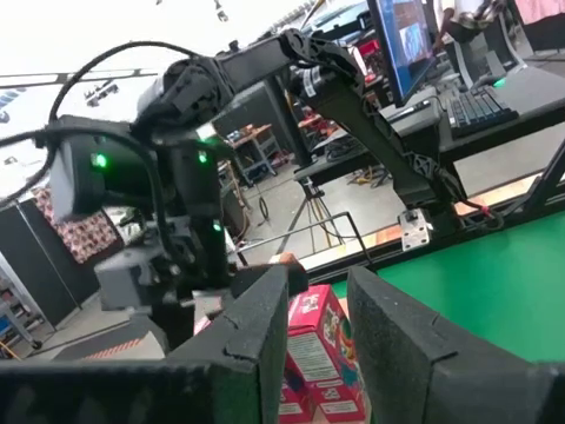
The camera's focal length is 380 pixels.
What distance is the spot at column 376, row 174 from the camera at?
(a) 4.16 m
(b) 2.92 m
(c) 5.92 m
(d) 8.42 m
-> (a) 4.16 m
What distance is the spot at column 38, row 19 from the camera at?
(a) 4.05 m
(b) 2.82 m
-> (a) 4.05 m
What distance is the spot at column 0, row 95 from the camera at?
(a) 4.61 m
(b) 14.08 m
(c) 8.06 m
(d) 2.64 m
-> (a) 4.61 m
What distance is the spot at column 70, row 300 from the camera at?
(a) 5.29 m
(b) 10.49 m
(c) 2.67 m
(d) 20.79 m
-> (a) 5.29 m
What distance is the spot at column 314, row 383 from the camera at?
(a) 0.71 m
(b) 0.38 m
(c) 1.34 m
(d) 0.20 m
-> (b) 0.38 m
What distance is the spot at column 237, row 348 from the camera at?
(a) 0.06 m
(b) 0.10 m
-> (a) 0.06 m
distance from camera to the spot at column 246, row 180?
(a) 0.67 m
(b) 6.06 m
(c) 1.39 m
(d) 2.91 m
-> (b) 6.06 m
